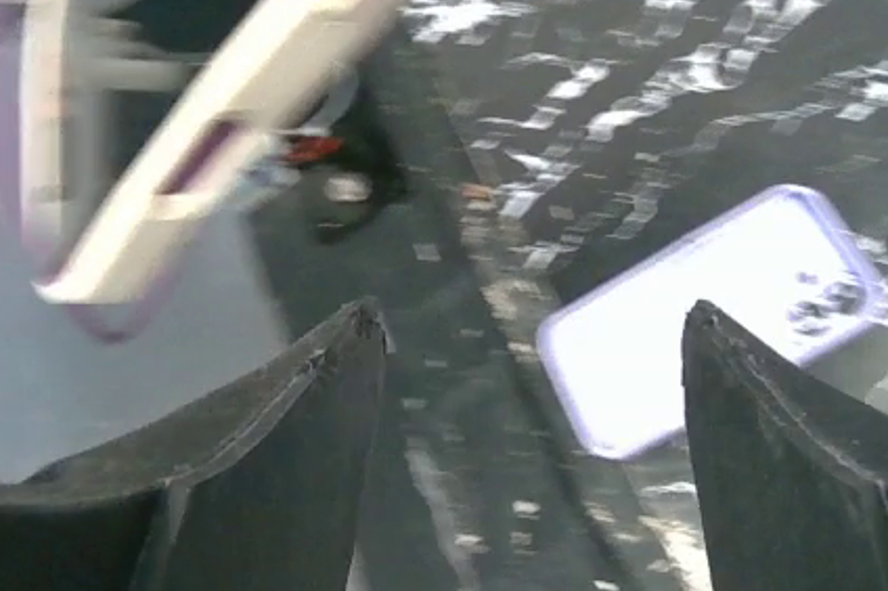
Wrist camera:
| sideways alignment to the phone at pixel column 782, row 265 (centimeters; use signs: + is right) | 11.7 |
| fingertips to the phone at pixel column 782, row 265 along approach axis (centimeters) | 15.3 |
